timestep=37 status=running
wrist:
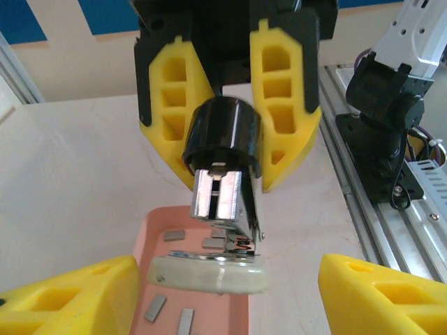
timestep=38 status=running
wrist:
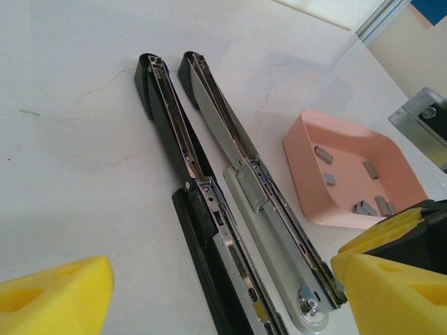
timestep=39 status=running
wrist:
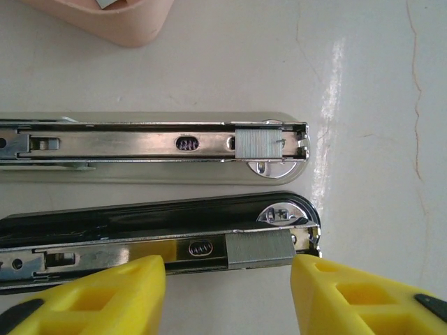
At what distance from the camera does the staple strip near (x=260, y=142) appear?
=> about 4.4 inches
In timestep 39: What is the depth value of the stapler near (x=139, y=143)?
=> about 4.3 inches
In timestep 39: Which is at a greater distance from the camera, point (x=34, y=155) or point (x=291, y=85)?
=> point (x=291, y=85)
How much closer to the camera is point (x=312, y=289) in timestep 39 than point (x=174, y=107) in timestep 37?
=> 1.7 inches
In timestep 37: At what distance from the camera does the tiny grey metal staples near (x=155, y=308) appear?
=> about 11.9 inches
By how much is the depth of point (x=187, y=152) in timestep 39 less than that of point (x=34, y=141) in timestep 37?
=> 18.1 inches
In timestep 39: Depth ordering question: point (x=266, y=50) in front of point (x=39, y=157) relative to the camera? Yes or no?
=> no
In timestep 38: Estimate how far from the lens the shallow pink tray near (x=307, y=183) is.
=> about 10.8 inches
